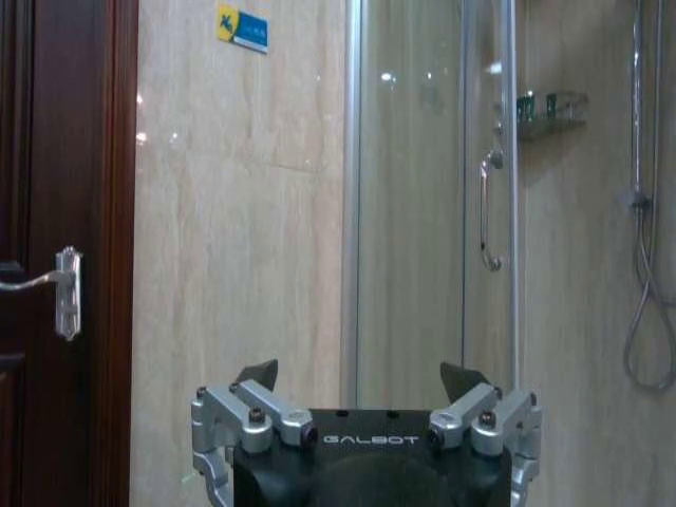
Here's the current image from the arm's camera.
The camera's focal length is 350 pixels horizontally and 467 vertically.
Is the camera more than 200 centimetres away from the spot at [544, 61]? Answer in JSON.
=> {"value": false}
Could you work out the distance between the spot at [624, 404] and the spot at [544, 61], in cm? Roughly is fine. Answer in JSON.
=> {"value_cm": 96}
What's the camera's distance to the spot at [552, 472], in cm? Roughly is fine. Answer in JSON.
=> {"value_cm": 123}
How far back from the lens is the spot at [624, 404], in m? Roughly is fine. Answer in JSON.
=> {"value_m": 1.07}
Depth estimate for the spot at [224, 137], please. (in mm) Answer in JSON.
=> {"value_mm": 793}
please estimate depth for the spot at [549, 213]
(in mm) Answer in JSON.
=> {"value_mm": 1292}
